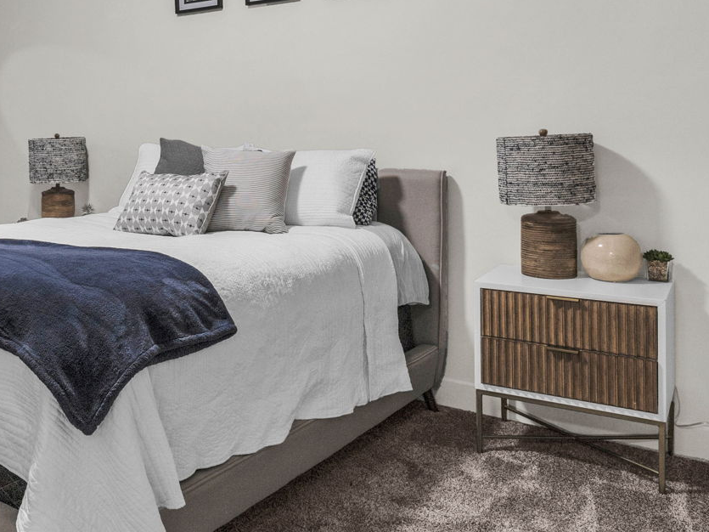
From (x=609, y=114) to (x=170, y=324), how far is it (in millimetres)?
2035

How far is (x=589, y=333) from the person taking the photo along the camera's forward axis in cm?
300

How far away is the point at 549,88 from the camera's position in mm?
3340

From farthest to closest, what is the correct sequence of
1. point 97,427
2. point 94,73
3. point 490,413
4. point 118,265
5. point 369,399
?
point 94,73, point 490,413, point 369,399, point 118,265, point 97,427

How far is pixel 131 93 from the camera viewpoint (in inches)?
167

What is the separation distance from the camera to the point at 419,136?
3612 millimetres

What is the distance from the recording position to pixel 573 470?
123 inches

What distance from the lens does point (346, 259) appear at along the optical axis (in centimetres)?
288

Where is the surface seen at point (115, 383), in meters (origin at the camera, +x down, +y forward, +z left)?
(0.26, 1.72, 0.52)

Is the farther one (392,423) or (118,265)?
(392,423)

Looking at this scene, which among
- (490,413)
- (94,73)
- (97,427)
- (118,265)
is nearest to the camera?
(97,427)

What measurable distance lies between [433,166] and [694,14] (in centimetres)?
110

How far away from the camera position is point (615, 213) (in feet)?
10.9

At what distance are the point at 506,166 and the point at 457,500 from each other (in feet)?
3.81

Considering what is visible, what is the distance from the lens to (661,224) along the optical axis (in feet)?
10.7

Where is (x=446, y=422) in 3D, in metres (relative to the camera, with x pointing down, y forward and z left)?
(0.61, 3.53, -0.33)

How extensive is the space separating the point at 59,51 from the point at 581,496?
346cm

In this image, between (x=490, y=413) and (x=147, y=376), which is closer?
(x=147, y=376)

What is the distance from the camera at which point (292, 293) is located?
2500 mm

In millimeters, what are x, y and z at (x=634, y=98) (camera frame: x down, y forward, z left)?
(-641, 3229, -1002)

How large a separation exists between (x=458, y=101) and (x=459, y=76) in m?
0.11

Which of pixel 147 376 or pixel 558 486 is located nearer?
pixel 147 376

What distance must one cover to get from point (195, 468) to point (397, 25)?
2250 mm
